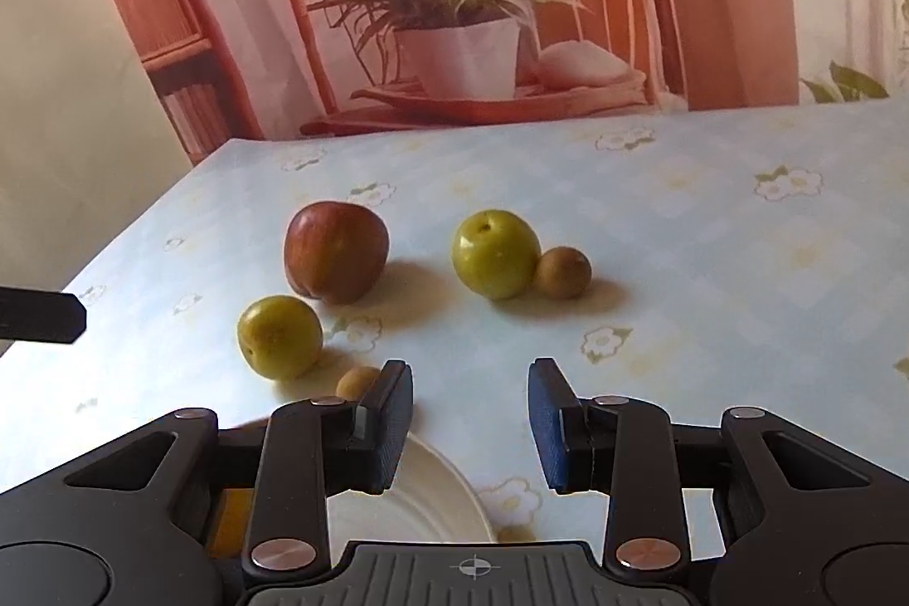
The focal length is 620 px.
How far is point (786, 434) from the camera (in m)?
0.079
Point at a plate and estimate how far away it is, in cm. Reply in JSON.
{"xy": [429, 503], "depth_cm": 22.7}
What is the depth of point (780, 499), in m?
0.062
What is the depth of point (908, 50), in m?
0.433
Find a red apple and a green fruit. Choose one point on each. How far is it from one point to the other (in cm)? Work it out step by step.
Red apple: at (337, 244), depth ≈ 34.7 cm
Green fruit: at (493, 248), depth ≈ 31.8 cm
Offset across the image ≈ 8.7 cm
Depth offset = 34.7 - 31.8 = 2.9 cm
Straight-line distance = √(offset across the image² + depth offset²) = √(8.7² + 2.9²) = 9.2 cm
